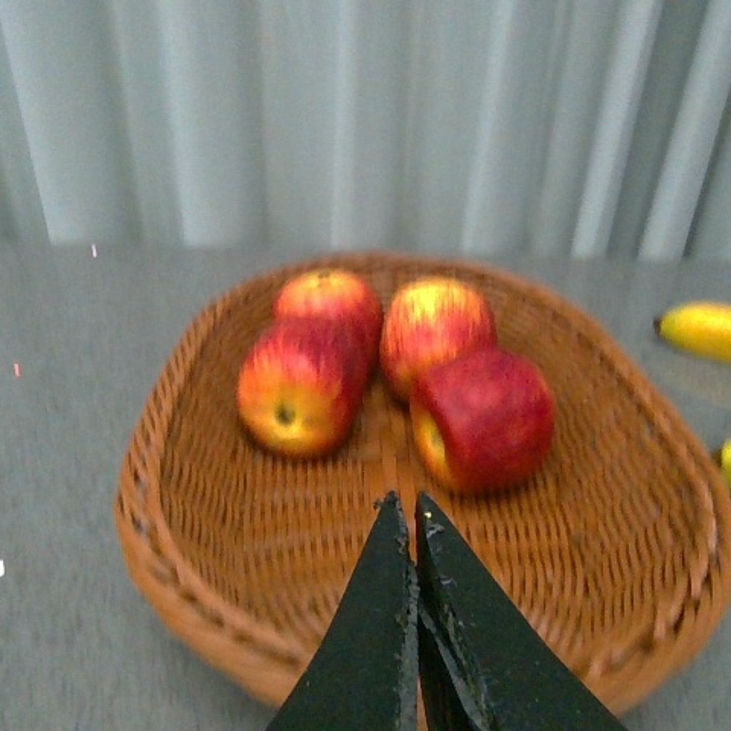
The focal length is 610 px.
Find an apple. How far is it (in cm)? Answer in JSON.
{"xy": [482, 407], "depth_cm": 27.6}
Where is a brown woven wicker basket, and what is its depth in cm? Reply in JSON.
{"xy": [617, 549], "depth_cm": 25.5}
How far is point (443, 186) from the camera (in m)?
0.652
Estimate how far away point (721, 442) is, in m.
0.372
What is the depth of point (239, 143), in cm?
62.7
